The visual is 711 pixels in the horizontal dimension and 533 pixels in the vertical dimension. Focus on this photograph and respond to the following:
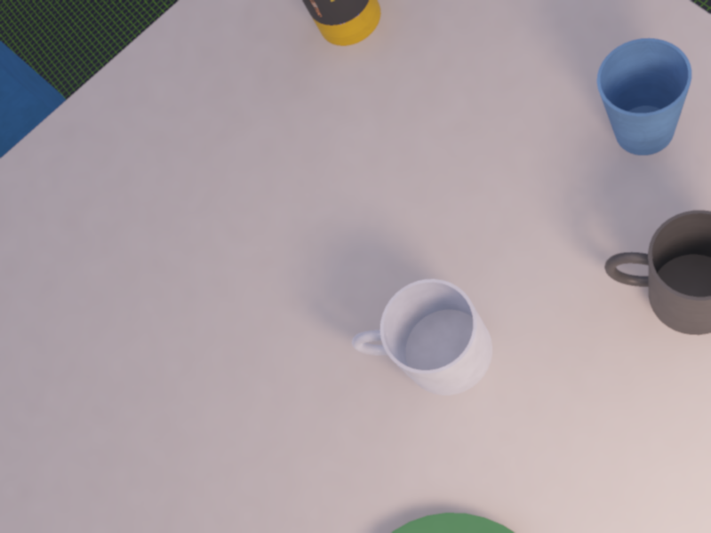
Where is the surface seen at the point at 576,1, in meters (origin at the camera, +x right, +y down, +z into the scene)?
(0.237, -0.284, 0.941)

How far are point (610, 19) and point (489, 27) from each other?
0.418 ft

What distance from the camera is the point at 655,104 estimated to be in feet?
2.83

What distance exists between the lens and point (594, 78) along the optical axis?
0.90 meters

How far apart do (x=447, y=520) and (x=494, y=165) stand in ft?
1.17

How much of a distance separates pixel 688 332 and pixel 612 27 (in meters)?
0.34

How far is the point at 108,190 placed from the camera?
1042 millimetres

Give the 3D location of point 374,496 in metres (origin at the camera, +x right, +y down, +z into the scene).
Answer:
(0.018, 0.214, 0.817)

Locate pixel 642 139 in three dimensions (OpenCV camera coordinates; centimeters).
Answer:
(26.7, -11.8, 81.7)

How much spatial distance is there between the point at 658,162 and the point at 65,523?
69.8 cm

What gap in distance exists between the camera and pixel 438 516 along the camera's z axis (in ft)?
2.54

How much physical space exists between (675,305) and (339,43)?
0.49 metres

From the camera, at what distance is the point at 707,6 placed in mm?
1784

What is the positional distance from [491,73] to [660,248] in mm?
289

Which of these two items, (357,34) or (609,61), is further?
(357,34)

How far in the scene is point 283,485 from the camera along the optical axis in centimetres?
84.8

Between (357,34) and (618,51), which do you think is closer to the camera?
(618,51)

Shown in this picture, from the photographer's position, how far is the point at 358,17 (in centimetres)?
97.4

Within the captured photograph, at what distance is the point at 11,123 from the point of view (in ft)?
6.01

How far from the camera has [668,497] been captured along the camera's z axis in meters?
0.74
